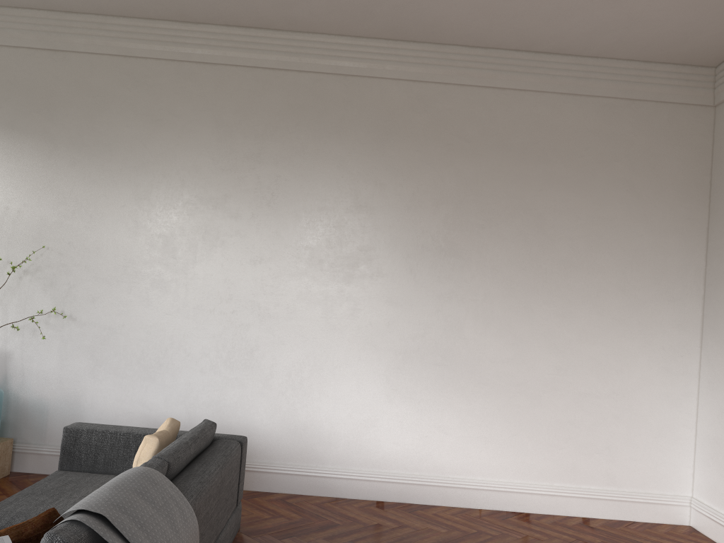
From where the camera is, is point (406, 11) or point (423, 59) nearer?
point (406, 11)

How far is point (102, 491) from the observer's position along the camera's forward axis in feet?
8.13

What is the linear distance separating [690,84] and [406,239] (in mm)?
2854

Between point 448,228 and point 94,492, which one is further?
point 448,228

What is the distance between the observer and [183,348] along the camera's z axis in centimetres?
540

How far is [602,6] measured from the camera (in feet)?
15.3

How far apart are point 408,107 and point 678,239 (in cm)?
263

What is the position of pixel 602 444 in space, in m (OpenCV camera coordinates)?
(2.08, 1.37, 5.41)

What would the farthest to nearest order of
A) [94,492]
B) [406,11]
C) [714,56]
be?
[714,56] → [406,11] → [94,492]

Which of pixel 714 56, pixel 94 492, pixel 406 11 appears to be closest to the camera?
pixel 94 492

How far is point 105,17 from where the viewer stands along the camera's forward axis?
5484 mm

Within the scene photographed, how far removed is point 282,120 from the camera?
5.49 m

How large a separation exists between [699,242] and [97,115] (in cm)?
538

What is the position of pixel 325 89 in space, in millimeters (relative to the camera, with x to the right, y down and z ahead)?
(-320, -1719, 5506)

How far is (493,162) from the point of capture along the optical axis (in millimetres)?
5499

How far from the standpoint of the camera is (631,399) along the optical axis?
17.8 ft

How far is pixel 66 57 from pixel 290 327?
3.07 meters

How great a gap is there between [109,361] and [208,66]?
2.71 m

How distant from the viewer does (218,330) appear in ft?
17.7

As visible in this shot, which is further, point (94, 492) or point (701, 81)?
point (701, 81)

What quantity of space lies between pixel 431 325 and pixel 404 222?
928mm

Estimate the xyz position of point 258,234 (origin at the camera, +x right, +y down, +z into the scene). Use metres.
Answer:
(-0.90, -0.44, 5.45)

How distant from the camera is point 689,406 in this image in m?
5.43
